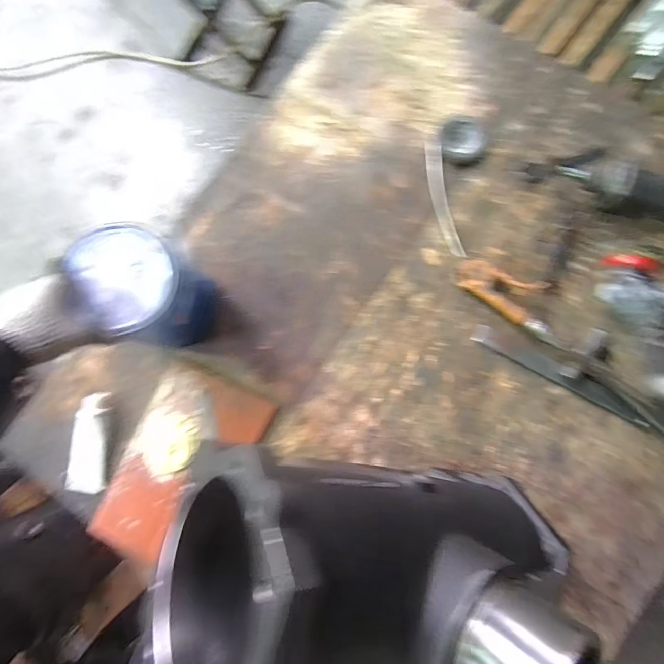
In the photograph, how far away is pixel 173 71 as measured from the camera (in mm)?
1240

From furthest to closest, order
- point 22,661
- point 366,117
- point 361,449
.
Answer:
point 22,661
point 366,117
point 361,449

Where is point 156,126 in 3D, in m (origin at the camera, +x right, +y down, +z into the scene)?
(-0.556, -0.651, 1.217)

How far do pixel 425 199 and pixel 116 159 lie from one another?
41.36 inches

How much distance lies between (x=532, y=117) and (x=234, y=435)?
2.436ft

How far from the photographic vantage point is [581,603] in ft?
1.806

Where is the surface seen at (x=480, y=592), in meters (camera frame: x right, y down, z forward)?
(0.113, 0.198, 0.291)

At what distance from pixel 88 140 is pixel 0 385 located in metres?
1.173

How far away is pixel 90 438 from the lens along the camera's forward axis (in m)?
0.617

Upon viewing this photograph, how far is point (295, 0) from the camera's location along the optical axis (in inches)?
44.81

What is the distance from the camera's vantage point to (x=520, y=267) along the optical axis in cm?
63.1

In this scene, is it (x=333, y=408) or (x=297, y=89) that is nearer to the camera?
(x=333, y=408)

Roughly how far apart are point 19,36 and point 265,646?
70.94 inches

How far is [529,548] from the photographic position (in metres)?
0.427

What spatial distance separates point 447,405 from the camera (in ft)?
1.990

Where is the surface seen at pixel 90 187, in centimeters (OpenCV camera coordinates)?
(-76.6, -45.8, 121.8)

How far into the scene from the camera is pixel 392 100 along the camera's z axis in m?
0.669

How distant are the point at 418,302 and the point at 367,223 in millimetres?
162

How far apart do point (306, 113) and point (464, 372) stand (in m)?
0.516

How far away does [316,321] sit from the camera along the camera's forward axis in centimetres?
63.1

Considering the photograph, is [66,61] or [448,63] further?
[66,61]

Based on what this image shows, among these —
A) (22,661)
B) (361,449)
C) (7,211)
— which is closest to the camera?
(361,449)

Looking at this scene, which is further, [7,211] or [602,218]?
[7,211]
